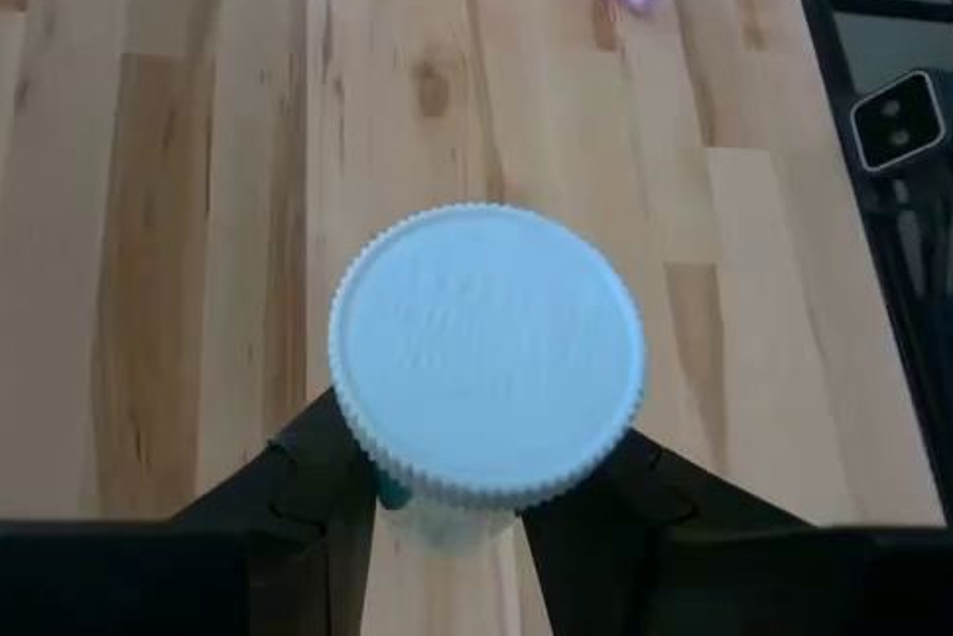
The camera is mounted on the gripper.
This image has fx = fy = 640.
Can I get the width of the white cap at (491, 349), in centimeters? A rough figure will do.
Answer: It's about 3 cm across.
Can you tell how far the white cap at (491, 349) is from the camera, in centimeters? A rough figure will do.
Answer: Looks like 6 cm.
